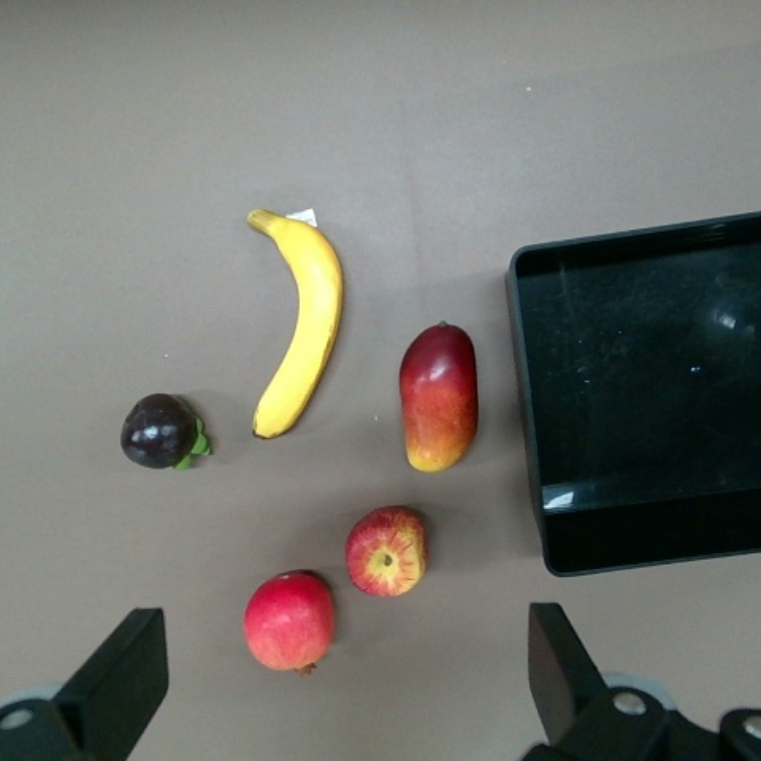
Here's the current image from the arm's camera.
For the TCP to reach the banana, what translation is needed in the TCP frame in cm?
Answer:
Left by 5.7 cm, up by 14.3 cm, forward by 34.0 cm.
Is the fingertip distance to the plain red round fruit at pixel column 287, row 614 shorter than 54 cm?
Answer:
Yes.
my fingertips and the small round apple at pixel column 387, row 543, less than 82 cm apart?
Answer:
Yes.
